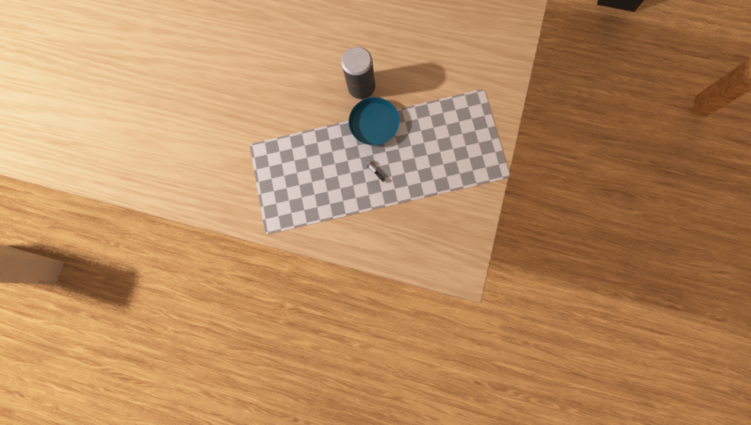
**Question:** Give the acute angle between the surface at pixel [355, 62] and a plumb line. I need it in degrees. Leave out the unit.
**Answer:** 90

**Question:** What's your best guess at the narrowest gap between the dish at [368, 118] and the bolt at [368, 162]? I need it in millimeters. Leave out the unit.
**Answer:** 33

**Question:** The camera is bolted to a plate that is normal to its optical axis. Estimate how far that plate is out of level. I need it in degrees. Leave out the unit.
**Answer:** 11

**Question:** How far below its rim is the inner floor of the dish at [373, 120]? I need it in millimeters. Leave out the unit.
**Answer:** 17

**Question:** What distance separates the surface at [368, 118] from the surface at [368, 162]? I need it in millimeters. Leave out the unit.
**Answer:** 112

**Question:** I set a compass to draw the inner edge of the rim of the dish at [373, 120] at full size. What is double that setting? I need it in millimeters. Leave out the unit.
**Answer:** 114

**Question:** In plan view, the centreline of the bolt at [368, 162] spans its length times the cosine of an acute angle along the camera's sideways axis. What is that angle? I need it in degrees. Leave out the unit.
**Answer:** 48

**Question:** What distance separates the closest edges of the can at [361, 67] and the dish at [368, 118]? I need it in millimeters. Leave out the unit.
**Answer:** 9

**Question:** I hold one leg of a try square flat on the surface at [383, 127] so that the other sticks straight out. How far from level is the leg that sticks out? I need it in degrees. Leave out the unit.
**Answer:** 90

